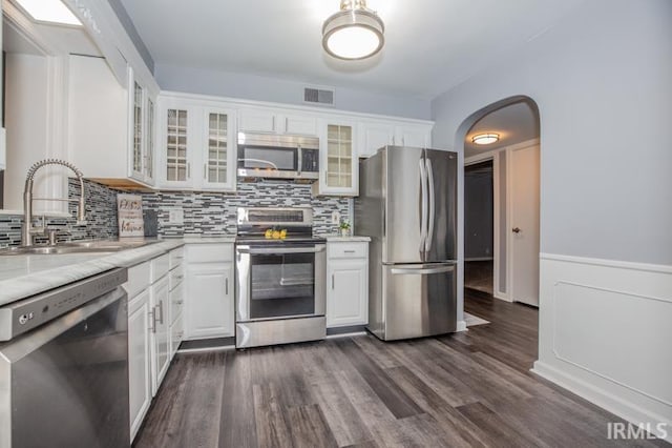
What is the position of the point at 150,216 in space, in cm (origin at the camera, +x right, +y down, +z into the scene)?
(-175, -7, 294)

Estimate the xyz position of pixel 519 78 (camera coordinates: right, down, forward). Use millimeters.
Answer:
(1499, -1190, 2543)

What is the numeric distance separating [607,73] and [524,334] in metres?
2.32

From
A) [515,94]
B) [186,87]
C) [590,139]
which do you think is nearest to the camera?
[590,139]

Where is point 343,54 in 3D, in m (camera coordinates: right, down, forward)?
(0.05, -1.10, 2.02)

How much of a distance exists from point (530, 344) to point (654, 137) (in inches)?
75.5

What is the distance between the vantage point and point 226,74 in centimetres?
313

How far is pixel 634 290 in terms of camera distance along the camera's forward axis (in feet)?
5.73

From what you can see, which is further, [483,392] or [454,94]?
[454,94]

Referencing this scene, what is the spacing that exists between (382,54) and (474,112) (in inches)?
42.0

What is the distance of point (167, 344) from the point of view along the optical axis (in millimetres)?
2088

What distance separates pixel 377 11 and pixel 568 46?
1.34 meters

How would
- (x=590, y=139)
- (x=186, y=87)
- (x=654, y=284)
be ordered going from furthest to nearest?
(x=186, y=87)
(x=590, y=139)
(x=654, y=284)

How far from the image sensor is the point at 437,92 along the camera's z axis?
11.5 ft

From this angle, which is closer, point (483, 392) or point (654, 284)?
point (654, 284)

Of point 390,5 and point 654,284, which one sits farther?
point 390,5

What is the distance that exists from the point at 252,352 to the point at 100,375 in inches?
65.8

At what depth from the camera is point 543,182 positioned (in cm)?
230

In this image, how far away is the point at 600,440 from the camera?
1.56 metres

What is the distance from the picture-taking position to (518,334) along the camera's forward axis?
3053 mm

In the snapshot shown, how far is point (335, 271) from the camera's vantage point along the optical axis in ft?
9.73

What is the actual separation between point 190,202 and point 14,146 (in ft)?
4.55

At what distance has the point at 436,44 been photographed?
8.39ft
